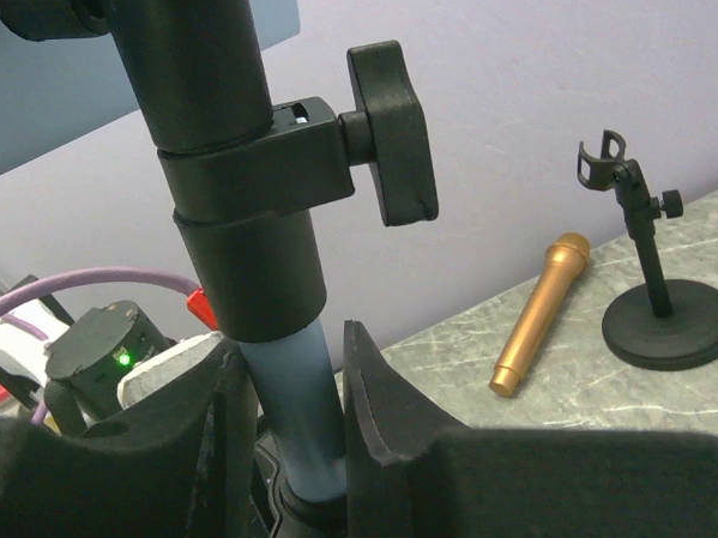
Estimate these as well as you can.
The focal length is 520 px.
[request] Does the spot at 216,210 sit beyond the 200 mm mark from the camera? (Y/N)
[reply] N
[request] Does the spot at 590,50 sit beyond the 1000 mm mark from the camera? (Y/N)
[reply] N
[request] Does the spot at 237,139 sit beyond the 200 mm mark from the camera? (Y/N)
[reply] N
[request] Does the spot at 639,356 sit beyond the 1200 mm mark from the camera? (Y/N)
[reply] N
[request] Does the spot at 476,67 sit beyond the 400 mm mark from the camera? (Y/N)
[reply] Y
